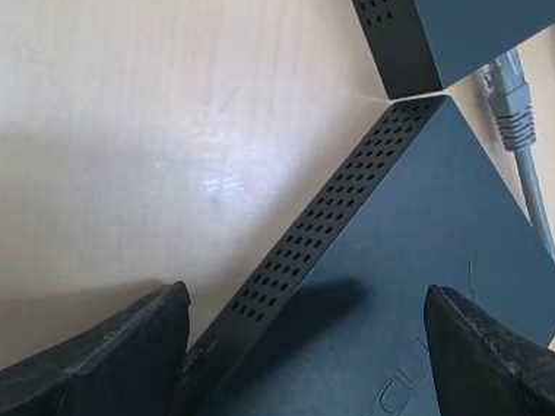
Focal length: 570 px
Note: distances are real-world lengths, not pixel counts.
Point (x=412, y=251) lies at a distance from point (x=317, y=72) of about 0.06 m.
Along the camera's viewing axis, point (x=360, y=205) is 0.16 m out.
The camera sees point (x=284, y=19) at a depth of 0.17 m.
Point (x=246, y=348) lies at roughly 0.15 m from the camera.
